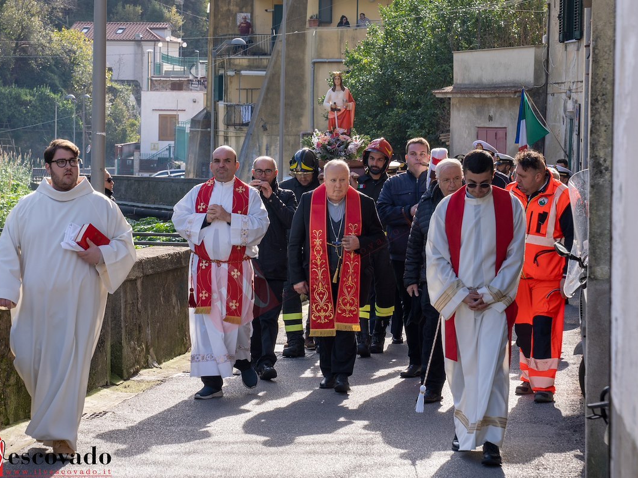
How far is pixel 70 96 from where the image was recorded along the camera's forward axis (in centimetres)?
6490

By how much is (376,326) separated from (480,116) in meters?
18.1

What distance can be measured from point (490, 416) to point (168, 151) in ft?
236

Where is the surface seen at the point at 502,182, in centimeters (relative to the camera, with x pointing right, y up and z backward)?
(204, 63, -1145)

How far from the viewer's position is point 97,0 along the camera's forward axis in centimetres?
870

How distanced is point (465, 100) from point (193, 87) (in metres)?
53.4

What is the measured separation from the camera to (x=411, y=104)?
3427cm

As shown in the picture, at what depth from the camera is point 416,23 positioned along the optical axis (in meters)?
34.3

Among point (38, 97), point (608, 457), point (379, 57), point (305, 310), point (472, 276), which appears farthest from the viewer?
point (38, 97)

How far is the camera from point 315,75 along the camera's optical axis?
39125 mm

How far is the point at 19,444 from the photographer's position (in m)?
6.69

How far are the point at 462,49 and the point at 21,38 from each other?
42.1 meters

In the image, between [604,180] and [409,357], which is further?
[409,357]

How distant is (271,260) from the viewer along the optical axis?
10.1 m

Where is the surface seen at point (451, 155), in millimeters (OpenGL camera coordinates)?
(4018, 2546, -31354)

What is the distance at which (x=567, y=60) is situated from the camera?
2349 centimetres

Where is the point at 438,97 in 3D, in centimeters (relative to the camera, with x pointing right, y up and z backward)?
(388, 458, -3343)

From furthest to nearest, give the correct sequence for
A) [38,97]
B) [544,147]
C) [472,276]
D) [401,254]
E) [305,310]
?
[38,97] > [544,147] > [305,310] > [401,254] > [472,276]

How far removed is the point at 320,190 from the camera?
9149 millimetres

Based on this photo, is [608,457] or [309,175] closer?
[608,457]

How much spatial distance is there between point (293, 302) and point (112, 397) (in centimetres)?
259

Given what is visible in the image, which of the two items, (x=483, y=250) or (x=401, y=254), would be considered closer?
(x=483, y=250)

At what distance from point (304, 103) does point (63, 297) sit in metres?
33.7
